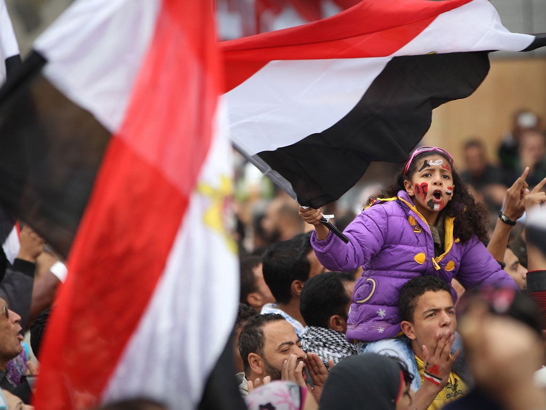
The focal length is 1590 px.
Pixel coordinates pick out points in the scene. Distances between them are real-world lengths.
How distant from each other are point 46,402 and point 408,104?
416 centimetres

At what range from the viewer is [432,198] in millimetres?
9172

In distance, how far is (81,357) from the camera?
17.3ft

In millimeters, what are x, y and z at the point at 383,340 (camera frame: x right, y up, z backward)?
(628, -774, -9094)

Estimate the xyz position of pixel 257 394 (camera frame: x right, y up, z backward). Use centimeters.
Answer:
(-6, -78, -658)

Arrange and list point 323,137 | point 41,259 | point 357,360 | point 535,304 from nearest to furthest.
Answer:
point 535,304, point 357,360, point 323,137, point 41,259

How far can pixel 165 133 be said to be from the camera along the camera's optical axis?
576 centimetres

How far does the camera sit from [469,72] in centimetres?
916

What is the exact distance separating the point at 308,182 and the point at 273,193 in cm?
1850

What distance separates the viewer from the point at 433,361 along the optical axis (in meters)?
8.22

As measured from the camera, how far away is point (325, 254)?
8375 millimetres

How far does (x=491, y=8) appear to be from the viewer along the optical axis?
921 centimetres

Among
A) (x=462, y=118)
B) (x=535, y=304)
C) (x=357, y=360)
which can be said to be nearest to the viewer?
(x=535, y=304)

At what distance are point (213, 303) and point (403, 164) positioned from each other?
4893 mm

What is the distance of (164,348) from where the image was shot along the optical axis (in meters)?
5.28

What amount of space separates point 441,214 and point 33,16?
50.1 feet

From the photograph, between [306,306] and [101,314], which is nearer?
[101,314]

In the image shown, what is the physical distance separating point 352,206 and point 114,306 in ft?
56.7

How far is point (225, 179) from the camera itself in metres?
5.60

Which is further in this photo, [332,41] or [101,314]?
[332,41]

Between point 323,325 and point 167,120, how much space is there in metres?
4.88

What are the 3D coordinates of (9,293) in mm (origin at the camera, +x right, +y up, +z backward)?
(-1557, -522, -9437)

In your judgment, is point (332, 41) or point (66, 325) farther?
point (332, 41)
